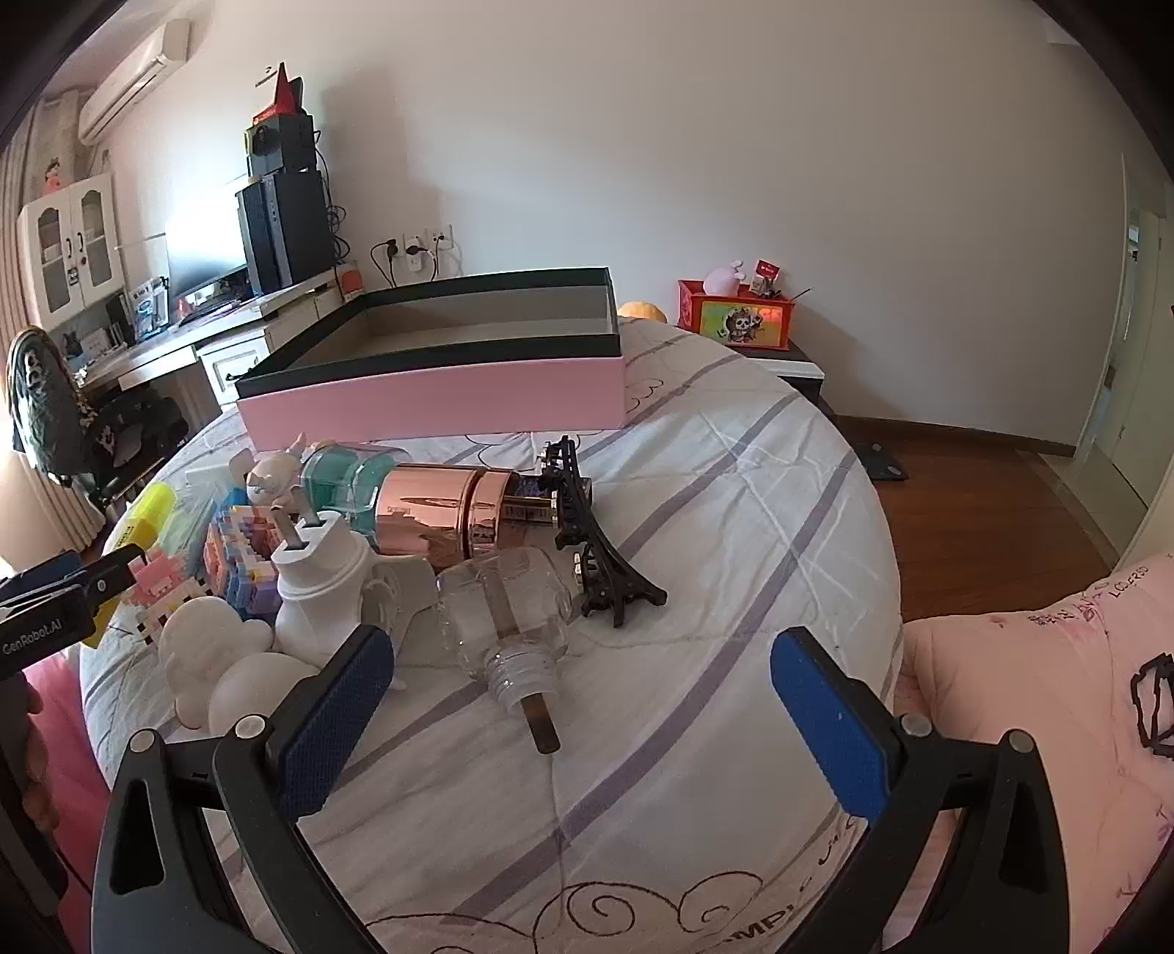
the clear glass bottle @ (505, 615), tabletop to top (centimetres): 1.9
